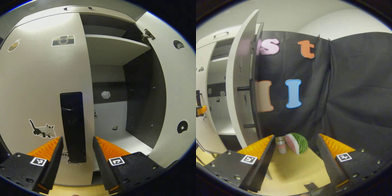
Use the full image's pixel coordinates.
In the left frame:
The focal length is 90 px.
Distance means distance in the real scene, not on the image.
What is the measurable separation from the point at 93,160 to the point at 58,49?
289 millimetres

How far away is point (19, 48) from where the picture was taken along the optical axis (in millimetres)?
110

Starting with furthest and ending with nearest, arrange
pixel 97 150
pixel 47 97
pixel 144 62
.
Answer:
pixel 144 62 > pixel 47 97 > pixel 97 150

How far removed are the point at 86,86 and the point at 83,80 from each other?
1.3cm

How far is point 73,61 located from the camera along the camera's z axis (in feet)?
0.468

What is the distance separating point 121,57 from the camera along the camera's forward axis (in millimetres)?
356

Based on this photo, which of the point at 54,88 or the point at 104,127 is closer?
the point at 54,88

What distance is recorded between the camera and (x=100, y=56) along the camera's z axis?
0.339 meters

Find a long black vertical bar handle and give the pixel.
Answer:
[72,125]

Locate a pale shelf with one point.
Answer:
(113, 49)

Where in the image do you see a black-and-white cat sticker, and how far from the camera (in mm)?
(42, 130), 134 mm

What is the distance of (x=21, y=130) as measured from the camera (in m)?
0.122

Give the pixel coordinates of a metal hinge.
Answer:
(147, 35)

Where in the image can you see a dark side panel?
(140, 98)

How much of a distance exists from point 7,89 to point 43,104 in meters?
0.104

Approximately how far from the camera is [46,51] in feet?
0.422

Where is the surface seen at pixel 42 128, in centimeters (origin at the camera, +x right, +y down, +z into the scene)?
(-10.5, 7.0, 13.4)

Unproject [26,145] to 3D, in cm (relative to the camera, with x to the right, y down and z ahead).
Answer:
(-16.0, 13.2, 12.4)

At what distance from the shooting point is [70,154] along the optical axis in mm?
110

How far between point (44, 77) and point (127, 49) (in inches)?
12.21

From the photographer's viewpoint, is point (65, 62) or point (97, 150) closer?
point (97, 150)

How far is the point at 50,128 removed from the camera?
0.453ft
